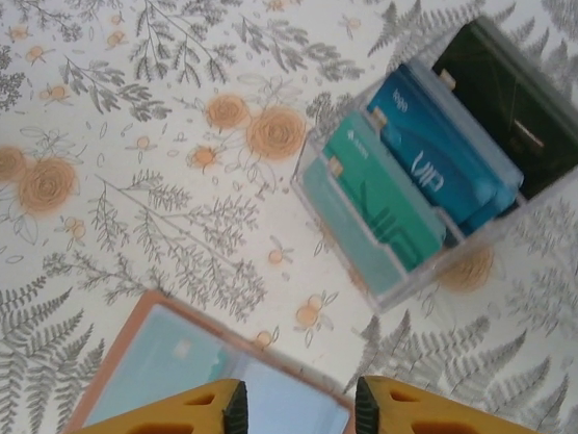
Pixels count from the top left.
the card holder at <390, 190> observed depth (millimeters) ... 218
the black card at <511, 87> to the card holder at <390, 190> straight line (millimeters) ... 75
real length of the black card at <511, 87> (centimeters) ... 9
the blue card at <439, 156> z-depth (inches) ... 8
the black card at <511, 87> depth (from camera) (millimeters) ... 195
